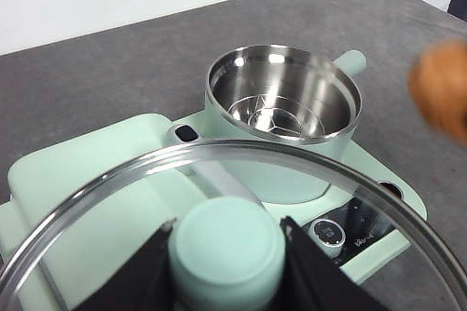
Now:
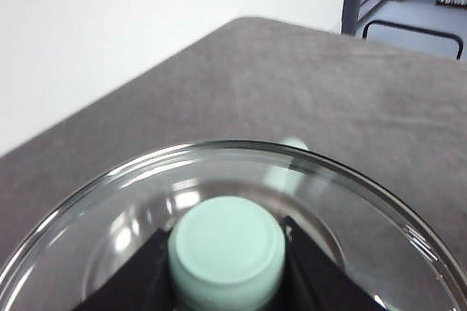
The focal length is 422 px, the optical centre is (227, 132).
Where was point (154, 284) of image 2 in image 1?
on the gripper
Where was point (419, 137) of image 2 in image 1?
hidden
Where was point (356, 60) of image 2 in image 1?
[439, 31]
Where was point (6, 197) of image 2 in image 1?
[142, 48]
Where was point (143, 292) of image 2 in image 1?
on the gripper
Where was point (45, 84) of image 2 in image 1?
out of view
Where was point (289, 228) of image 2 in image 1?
on the gripper
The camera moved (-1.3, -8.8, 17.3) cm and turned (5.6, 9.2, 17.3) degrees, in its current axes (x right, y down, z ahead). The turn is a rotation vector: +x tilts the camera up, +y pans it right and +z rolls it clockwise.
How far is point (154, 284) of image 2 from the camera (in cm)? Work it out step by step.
Match in image 1: it moves with the camera, so can't triangulate
Estimated depth ~ 9.1 cm
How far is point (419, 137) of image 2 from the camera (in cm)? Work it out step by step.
Match in image 1: hidden, so can't triangulate
Estimated depth ~ 57.6 cm
